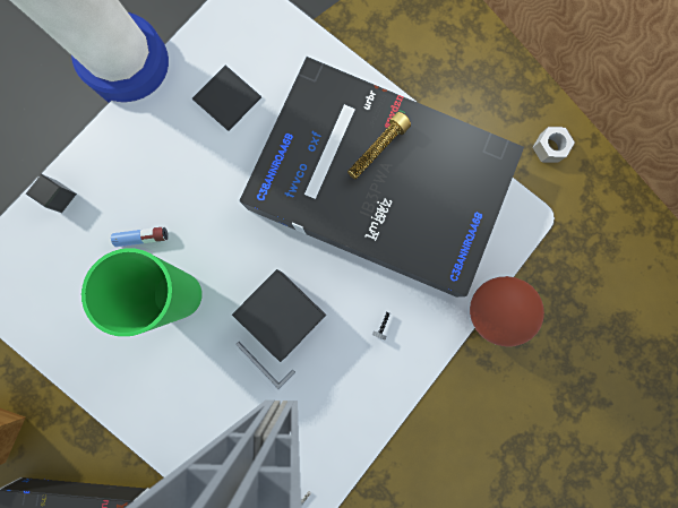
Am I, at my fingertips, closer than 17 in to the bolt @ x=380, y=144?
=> yes
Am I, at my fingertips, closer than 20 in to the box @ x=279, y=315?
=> yes
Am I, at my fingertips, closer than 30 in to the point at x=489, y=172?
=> yes
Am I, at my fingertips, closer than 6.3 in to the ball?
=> no
